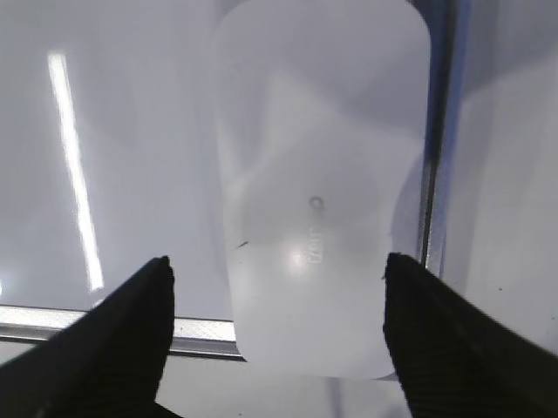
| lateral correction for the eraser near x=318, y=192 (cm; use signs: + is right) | 1.4 |
